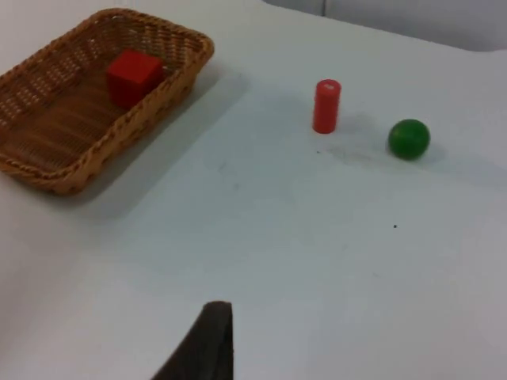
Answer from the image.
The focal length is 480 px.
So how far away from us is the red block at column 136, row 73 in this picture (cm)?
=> 57.0 cm.
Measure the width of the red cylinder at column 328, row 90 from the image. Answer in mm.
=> 26 mm.
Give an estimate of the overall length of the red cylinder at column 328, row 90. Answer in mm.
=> 65 mm.
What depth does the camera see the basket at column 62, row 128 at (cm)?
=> 59.0 cm.
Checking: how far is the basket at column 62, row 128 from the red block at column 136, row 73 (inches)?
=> 4.5 in.
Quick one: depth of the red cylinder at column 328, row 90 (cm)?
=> 54.4 cm.
